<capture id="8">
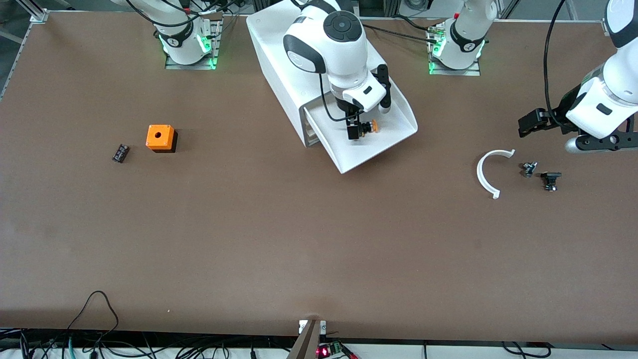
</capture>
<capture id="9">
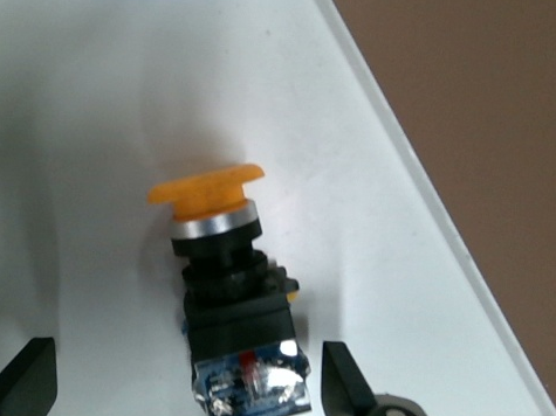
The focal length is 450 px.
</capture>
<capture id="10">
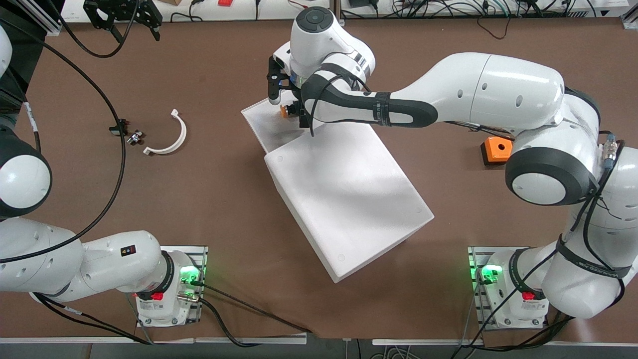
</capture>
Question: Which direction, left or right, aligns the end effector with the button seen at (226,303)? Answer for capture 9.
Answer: Right

